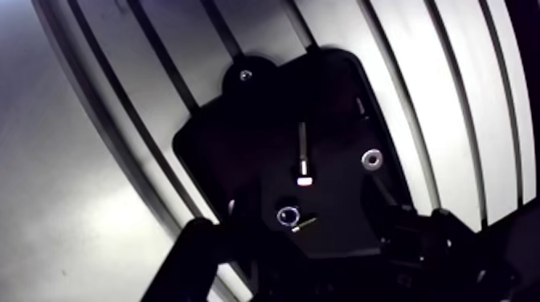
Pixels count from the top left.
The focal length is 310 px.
Query: Pushing it away from the image centre, which direction does the bright washer near (371, 158) go: left or right?
Result: right
Query: To get rid of the bright washer near (371, 158) with a single half-width crop, which side should I cut away, left or right?
Result: right
